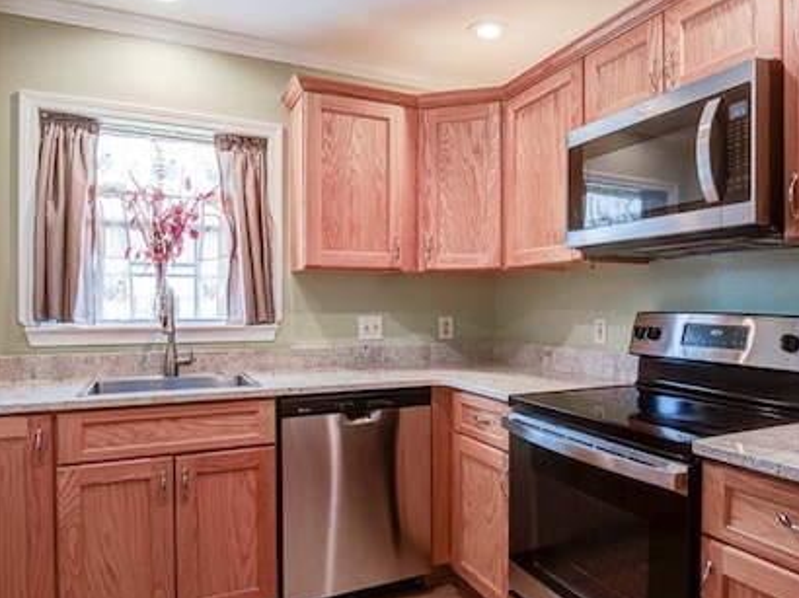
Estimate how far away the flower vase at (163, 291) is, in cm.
268.4
